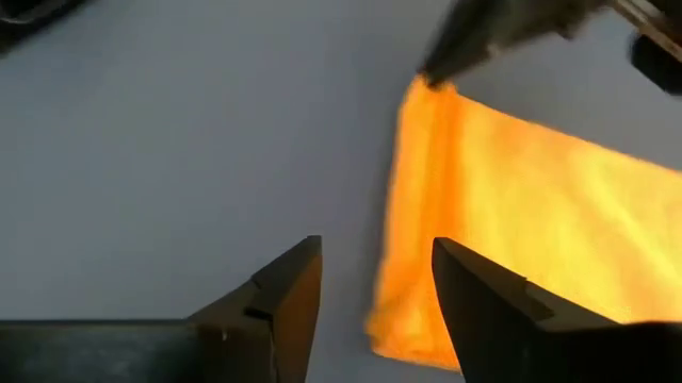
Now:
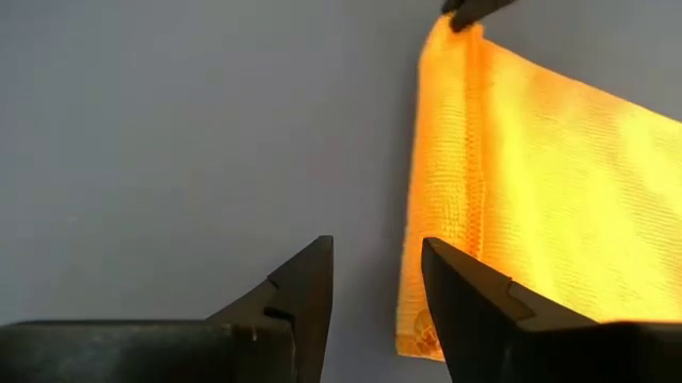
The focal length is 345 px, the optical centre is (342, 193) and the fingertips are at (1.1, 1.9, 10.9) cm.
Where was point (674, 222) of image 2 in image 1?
[623, 241]
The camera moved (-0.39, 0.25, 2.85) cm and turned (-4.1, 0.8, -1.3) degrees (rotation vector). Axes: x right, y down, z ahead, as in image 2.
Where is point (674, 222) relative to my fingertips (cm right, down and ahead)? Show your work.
Match in image 1: (623, 241)
Lens distortion: small
Corrected for the turn = (623, 241) rotated by (4.1, -0.8, 1.3) degrees = (612, 222)
Shift in x = 612 − 674 = -62 px
Pixels from centre = 612 − 342 = 270 px
Depth = (focal length × move right − pixels from centre × move ahead) ÷ shift = (345 × (-0.39) − 270 × 2.85) ÷ (-62) = (-134.55 − 769.5) ÷ (-62) = -904.05 ÷ (-62) = 14.6 cm
Right of the camera ≈ 14.2 cm
Down from the camera ≈ 1.3 cm
From the fingertips = (right, down, depth) − fingertips = (14.2, 1.3, 14.6) − (1.1, 1.9, 10.9) = (13.1, -0.6, 3.7) cm
Would closing now pinch that exact spot? no
